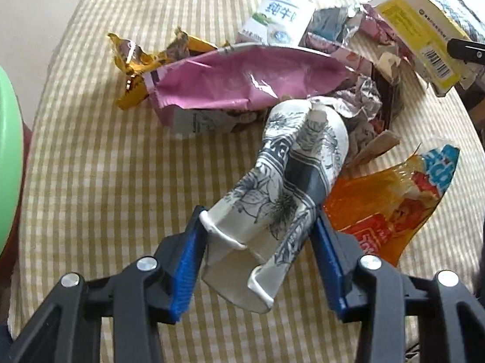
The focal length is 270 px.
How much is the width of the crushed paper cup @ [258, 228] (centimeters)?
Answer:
3.3 centimeters
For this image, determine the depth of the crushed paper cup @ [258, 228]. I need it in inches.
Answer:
3.8 inches
